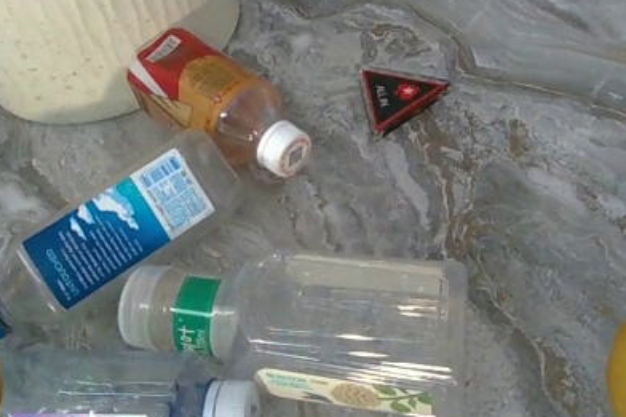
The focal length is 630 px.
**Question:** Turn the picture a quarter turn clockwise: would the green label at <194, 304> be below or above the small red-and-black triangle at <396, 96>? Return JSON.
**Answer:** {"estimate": "above"}

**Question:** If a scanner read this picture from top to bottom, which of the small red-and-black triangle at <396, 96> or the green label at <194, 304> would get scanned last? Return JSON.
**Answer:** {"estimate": "the green label"}

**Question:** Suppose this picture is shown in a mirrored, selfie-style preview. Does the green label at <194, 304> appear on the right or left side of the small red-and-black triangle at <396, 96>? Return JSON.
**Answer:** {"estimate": "right"}

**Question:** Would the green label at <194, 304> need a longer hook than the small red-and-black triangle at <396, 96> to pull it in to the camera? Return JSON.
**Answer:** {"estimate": "no"}

